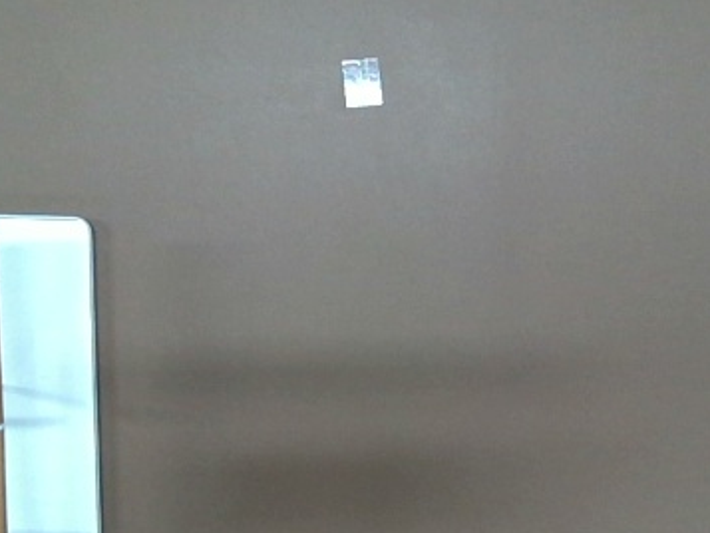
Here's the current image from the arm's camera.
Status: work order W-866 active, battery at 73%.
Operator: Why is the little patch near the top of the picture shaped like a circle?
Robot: It isn't a circle; the little patch is roughly rectangular.
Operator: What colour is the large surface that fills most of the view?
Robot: Greyish brown
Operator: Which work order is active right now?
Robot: The active work order is W-866.
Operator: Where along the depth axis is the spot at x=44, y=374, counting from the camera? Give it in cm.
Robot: 53.3 cm
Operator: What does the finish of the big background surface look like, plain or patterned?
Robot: Plain, with soft shadows
